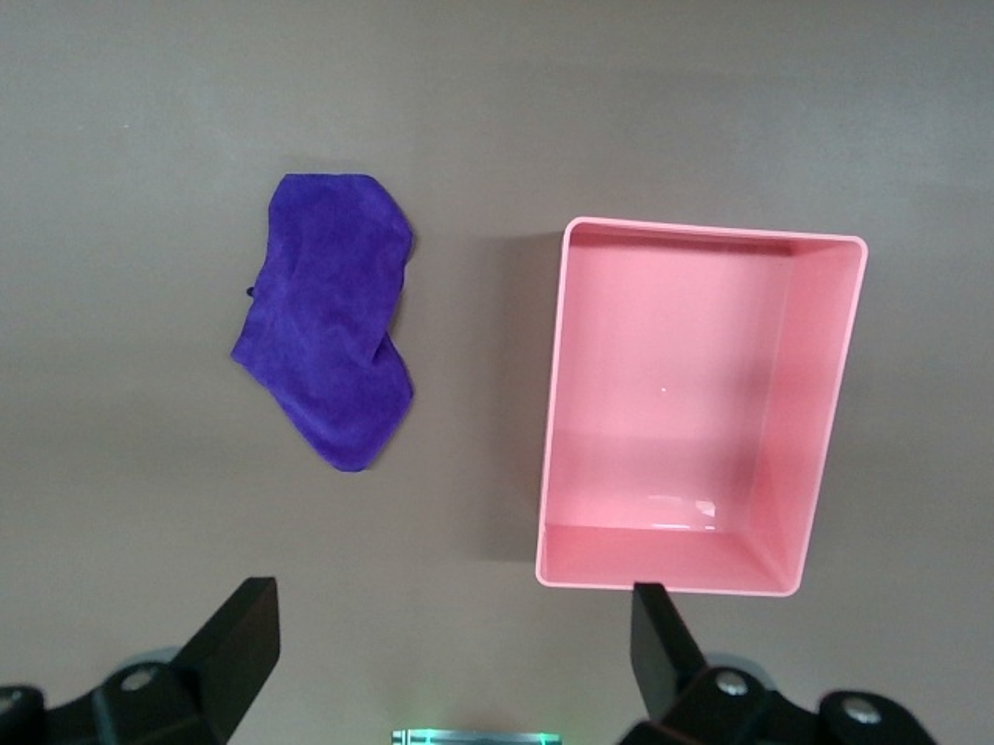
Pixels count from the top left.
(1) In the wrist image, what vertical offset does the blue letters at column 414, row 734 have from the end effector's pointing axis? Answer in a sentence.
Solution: I'd need a view that shows the blue letters, and this one doesn't.
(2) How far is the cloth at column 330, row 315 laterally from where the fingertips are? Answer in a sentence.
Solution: In the left-right direction, the cloth at column 330, row 315 is displaced from the claw by 14.5 cm left.
